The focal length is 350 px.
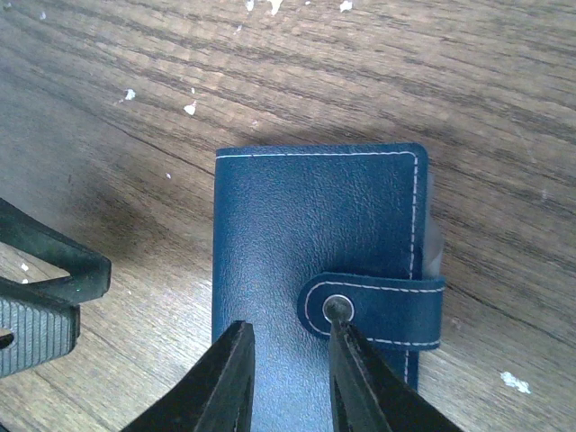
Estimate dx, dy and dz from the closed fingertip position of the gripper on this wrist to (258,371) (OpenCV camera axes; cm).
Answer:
(-1.1, 2.0, 2.8)

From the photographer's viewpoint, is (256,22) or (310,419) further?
(256,22)

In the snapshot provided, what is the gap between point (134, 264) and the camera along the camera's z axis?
163 millimetres

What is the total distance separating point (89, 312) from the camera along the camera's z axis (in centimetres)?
17.2

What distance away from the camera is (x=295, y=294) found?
0.118 metres

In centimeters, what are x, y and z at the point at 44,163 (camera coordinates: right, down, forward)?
(-12.3, -2.7, 17.8)

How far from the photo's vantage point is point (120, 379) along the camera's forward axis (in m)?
0.168

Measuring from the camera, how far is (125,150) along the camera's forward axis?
0.162 metres

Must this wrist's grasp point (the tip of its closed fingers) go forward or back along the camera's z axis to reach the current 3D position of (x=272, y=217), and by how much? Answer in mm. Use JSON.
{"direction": "forward", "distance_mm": 25}

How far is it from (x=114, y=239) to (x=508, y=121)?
168mm

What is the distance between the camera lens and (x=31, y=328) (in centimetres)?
10.0

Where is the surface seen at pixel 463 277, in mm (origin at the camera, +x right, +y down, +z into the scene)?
(61, 21, 120)

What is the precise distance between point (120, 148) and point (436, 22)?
140 millimetres

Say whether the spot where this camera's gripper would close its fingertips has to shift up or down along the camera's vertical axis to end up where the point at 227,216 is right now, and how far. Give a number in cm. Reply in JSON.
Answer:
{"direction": "up", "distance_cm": 3.4}

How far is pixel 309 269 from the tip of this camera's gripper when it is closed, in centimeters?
2.7

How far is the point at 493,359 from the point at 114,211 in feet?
0.546

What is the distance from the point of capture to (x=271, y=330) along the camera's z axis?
121mm

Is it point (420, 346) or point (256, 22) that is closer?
point (420, 346)

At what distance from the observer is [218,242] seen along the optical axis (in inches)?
5.10

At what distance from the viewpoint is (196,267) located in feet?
0.500

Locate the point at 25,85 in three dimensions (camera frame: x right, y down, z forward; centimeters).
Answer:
(-13.5, -6.8, 18.0)

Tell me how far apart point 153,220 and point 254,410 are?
9.0cm

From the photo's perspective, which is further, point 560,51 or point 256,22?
point 256,22

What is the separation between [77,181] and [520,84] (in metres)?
0.190

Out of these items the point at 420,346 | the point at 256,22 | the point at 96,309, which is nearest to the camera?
the point at 420,346

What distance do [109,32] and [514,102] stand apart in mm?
171

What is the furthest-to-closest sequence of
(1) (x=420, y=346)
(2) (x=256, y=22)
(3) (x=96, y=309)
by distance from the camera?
(3) (x=96, y=309) → (2) (x=256, y=22) → (1) (x=420, y=346)
